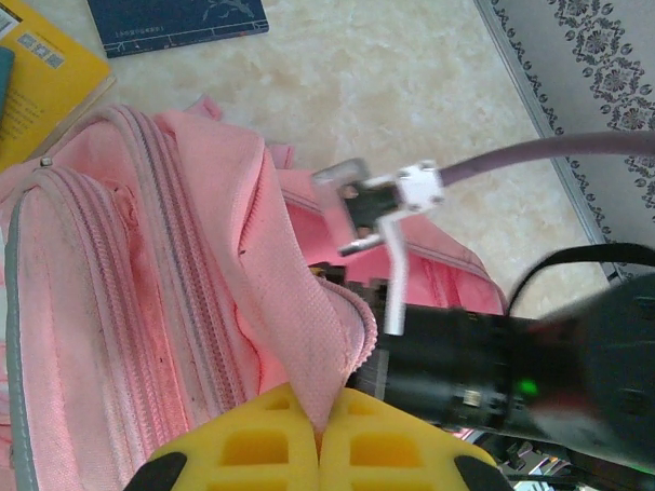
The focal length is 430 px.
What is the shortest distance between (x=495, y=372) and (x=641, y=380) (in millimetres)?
69

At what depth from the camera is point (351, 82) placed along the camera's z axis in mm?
545

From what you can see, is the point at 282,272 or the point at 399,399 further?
the point at 399,399

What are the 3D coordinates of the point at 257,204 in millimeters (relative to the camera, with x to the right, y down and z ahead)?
(-17, -10, 102)

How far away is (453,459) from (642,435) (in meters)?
0.09

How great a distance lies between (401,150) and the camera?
0.55m

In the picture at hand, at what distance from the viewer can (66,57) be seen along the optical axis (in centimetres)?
42.2

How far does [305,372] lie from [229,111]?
0.45m

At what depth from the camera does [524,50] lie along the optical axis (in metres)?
0.71

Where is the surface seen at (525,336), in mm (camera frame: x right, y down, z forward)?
(86, 39, 184)

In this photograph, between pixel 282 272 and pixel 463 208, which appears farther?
pixel 463 208

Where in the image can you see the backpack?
(141,272)

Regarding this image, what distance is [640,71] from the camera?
58.2 centimetres

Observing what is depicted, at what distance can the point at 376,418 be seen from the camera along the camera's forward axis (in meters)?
0.07

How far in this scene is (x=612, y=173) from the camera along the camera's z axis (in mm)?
665

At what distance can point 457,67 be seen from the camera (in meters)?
0.61

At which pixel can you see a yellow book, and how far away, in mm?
[43, 56], 415 mm

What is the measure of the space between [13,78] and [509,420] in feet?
1.65

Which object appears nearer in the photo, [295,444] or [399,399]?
[295,444]
